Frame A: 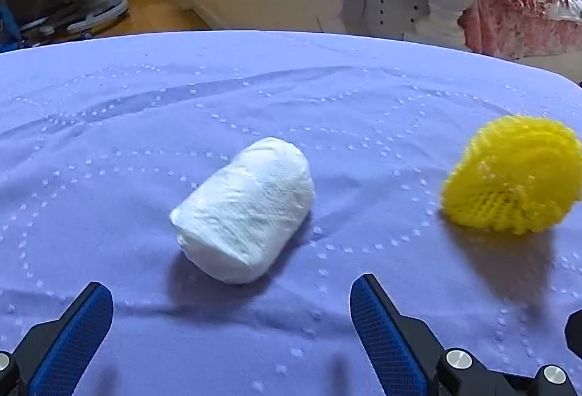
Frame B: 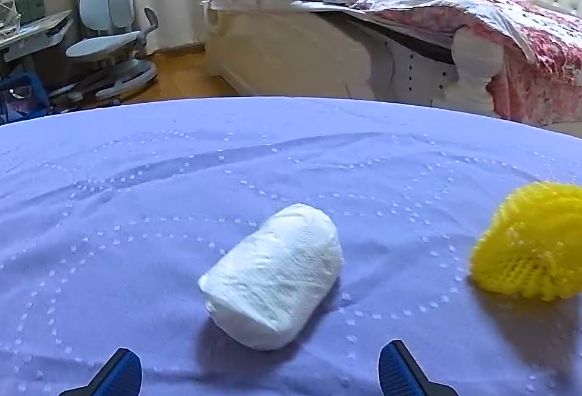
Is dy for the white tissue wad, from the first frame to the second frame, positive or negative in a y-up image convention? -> negative
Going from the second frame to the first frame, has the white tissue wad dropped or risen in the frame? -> risen
